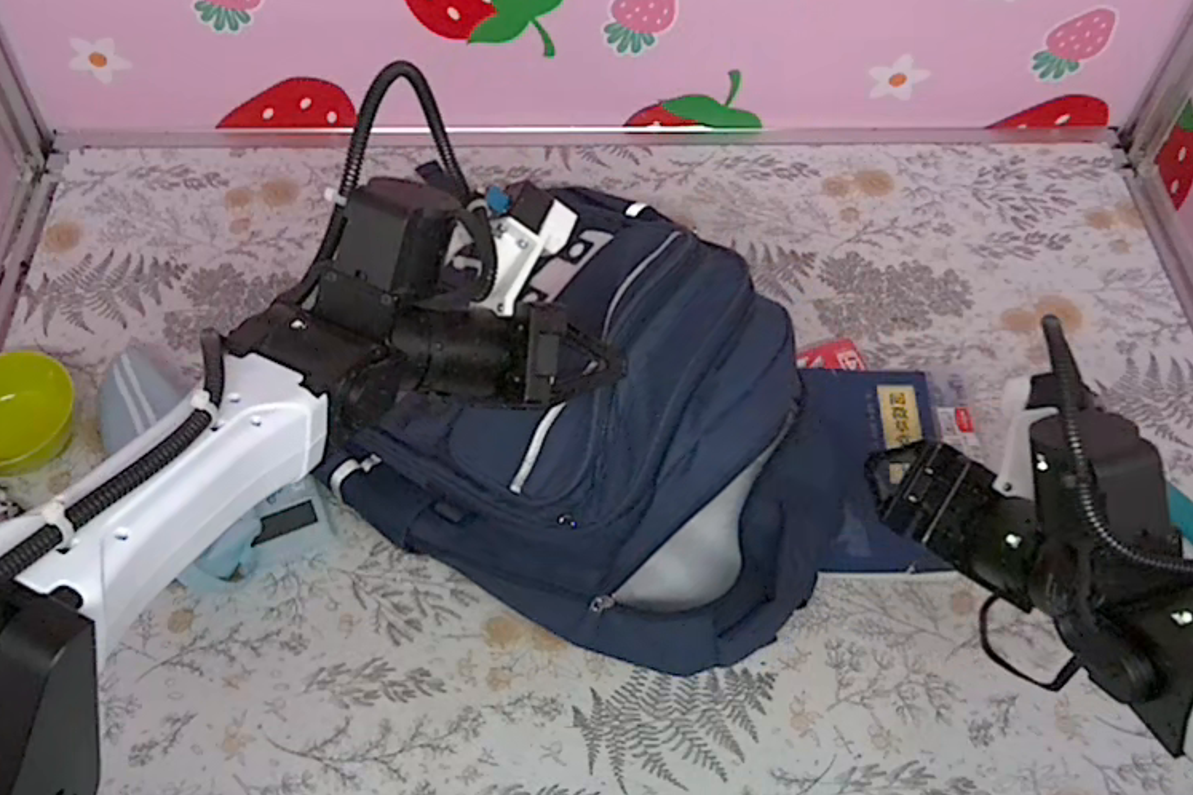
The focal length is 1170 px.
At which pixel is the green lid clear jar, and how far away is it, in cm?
(5, 423), 100.9 cm
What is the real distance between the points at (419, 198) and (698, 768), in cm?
47.0
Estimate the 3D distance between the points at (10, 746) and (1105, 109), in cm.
122.4
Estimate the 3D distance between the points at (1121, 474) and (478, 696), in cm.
48.4
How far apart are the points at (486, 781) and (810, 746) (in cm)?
23.6
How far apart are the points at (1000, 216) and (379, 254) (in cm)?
77.0
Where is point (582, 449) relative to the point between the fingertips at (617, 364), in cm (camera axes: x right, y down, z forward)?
-2.5, 5.7, -0.9
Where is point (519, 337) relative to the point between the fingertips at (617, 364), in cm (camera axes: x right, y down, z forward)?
-6.6, -2.5, -8.0
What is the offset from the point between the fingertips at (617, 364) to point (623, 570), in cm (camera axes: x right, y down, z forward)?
0.5, 14.3, 0.7
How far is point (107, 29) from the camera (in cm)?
117.3
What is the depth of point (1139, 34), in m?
1.180
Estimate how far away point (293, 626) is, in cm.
90.5
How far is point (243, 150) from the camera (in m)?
1.232
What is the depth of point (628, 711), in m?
0.867
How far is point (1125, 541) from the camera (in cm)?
62.8
